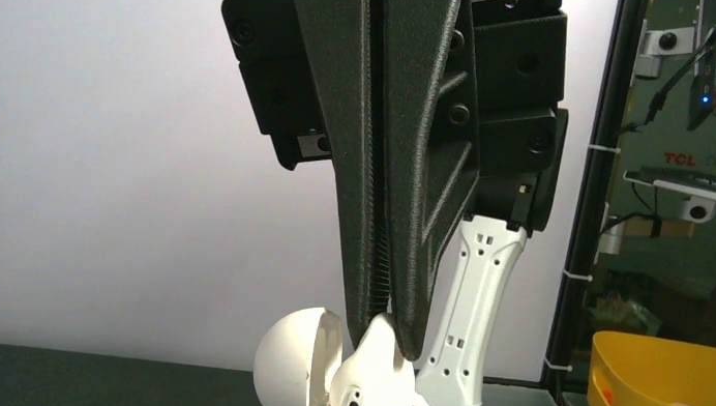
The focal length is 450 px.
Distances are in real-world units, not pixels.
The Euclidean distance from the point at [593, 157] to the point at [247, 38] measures 671 mm.
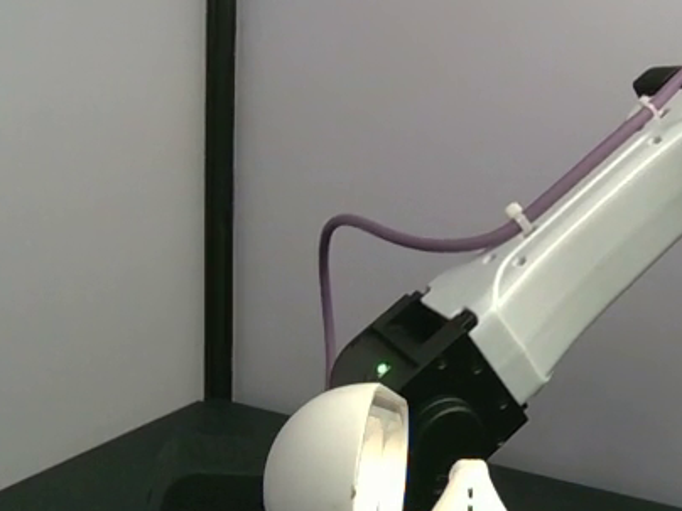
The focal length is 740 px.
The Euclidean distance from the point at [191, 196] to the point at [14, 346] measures 305 mm.
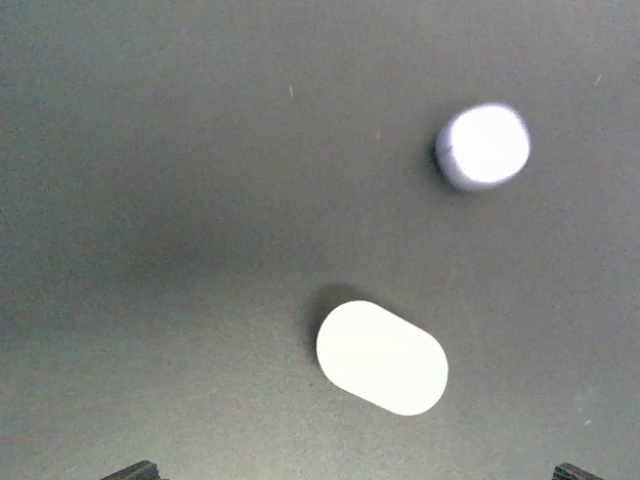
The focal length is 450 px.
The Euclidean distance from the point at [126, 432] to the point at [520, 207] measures 241 mm.
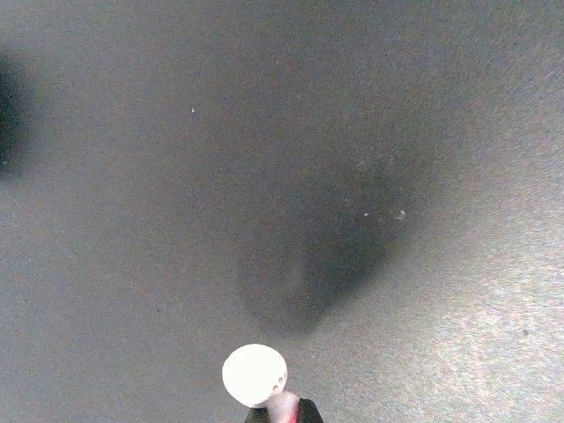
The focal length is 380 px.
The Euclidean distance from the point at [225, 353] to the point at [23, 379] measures 124 mm.
